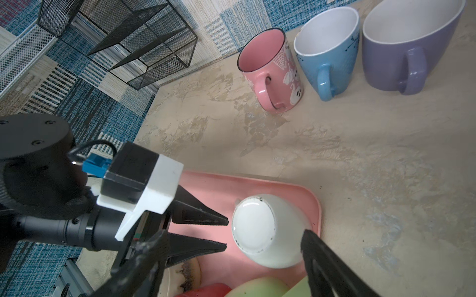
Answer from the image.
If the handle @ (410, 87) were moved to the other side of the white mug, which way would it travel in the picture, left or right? Left.
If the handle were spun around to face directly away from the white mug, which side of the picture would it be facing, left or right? Right.
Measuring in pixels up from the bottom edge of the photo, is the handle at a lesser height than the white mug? No.
